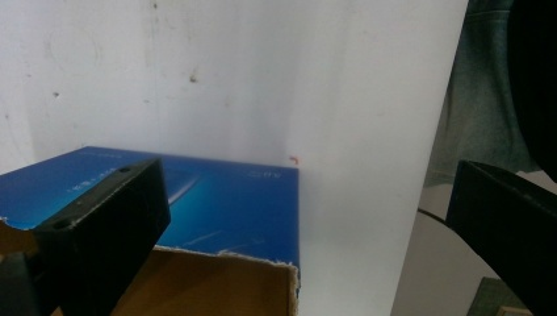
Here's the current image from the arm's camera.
Please give distance of point (x=318, y=165) from point (x=201, y=21). Use millimetres. Roughly is fine. Write numbers in words.
One hundred ninety millimetres
Find the depth of point (x=516, y=279). Use millimetres. Roughly is fine. Write numbers in words.
Seventy millimetres
Could you check which is nearer to the camera, point (x=467, y=96) or point (x=201, y=21)?
Point (x=201, y=21)
